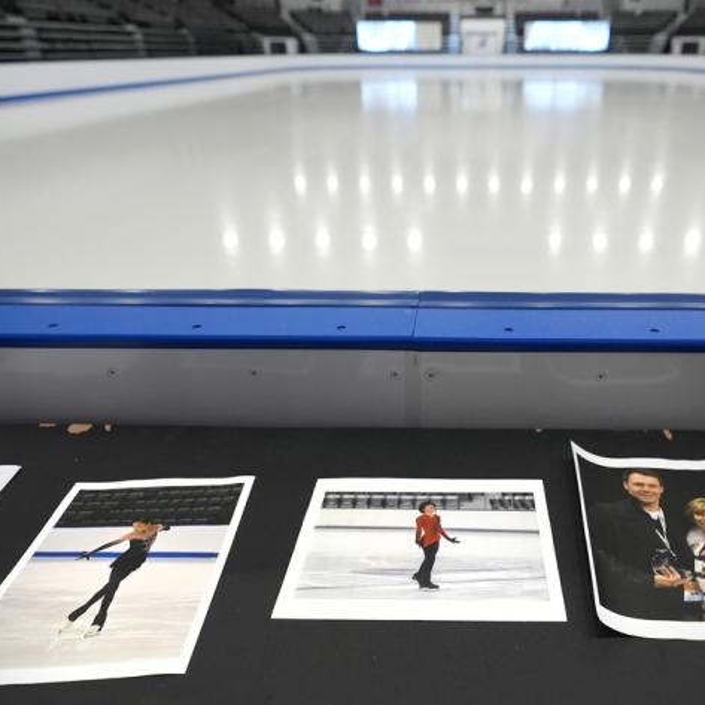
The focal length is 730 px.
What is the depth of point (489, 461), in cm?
92.2
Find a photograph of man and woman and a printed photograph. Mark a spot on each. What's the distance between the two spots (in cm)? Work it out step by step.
Photograph of man and woman: pixel (686, 552), depth ≈ 77.4 cm
Printed photograph: pixel (425, 553), depth ≈ 79.3 cm
Offset in the image plane ≈ 27.7 cm
Depth offset = 79.3 - 77.4 = 1.9 cm
Total distance = √(offset in the image plane² + depth offset²) = √(27.7² + 1.9²) = 27.8 cm
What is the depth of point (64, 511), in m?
0.845
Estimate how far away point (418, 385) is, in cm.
97.2
